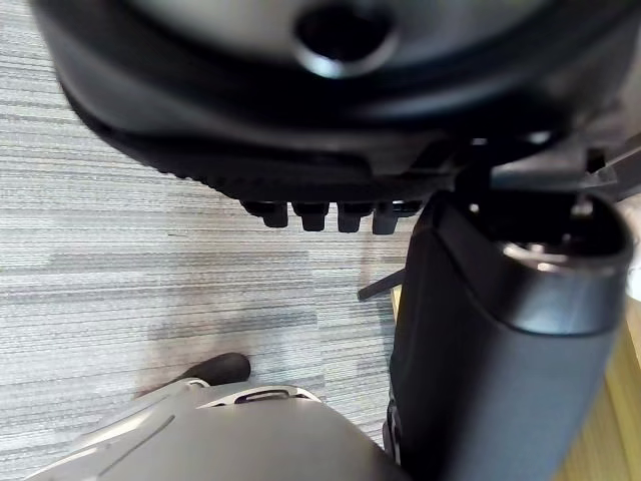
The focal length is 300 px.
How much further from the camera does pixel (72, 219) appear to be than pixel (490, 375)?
16.8 inches
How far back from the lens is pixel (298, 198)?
2.9 inches
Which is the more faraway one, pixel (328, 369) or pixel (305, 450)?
pixel (328, 369)
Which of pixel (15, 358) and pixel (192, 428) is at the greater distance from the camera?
pixel (15, 358)
